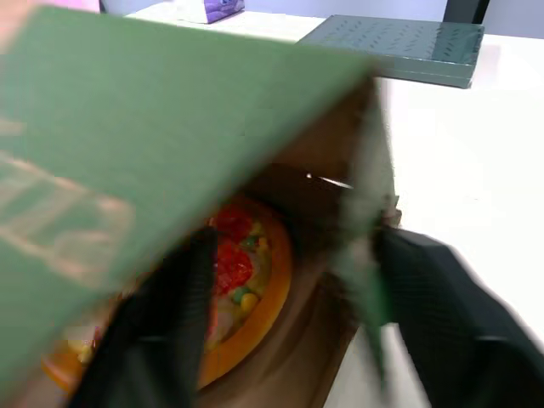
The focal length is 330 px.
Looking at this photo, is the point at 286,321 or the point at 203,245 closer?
the point at 203,245

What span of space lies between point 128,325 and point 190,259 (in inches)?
0.79

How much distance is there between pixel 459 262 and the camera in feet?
0.238

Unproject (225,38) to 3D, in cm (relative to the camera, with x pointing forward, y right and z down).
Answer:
(7.9, -1.1, -4.0)

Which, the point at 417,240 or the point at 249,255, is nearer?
the point at 417,240

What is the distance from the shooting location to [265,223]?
0.224m

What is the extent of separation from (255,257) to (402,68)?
1.180 feet

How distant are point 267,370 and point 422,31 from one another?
51.5 centimetres

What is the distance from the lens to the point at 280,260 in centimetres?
20.0

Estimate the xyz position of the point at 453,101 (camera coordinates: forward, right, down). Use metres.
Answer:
(0.391, 0.216, -0.124)

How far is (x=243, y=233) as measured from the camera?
21.7cm

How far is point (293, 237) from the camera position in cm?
22.3

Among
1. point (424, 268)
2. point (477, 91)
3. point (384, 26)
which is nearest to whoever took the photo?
point (424, 268)

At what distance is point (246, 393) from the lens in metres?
0.170

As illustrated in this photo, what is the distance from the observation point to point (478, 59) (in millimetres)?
459

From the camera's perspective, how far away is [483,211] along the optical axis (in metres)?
0.270

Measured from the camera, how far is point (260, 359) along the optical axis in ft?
0.573

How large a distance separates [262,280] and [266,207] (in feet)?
0.207

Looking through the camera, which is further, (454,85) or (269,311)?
(454,85)

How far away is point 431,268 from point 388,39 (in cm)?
49.2

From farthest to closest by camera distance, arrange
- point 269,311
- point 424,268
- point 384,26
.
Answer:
point 384,26 → point 269,311 → point 424,268

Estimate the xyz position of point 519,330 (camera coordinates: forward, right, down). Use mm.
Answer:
(63, 47, 24)

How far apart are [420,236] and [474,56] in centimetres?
42.2
